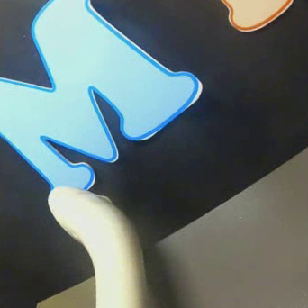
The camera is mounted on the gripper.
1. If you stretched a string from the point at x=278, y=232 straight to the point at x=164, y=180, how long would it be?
0.343 metres.
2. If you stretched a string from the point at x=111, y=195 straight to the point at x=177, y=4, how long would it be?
0.408 metres.
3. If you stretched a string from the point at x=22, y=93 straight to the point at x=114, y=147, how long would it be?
0.196 metres.
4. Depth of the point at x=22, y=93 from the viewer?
0.475 metres.
